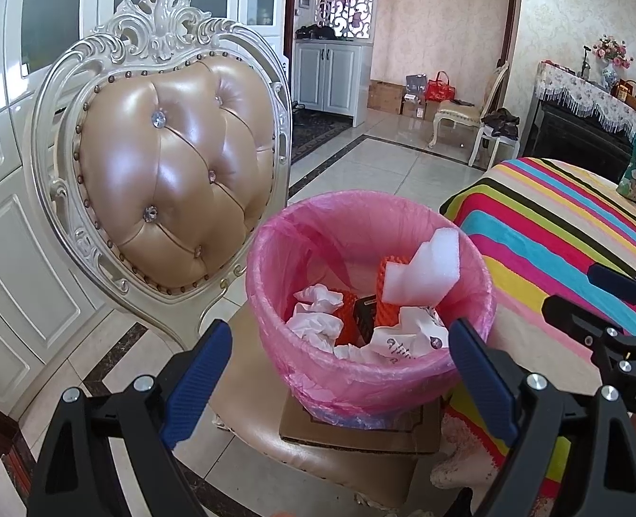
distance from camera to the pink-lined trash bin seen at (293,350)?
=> 21.6 cm
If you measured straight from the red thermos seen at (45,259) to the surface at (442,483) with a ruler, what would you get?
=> red thermos not visible
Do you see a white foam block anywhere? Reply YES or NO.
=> YES
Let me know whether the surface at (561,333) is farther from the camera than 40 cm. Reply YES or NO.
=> NO
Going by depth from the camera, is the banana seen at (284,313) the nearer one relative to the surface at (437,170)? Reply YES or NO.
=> no banana in this image
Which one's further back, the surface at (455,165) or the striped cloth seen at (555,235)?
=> the surface at (455,165)
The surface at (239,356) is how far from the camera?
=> 51.9 cm
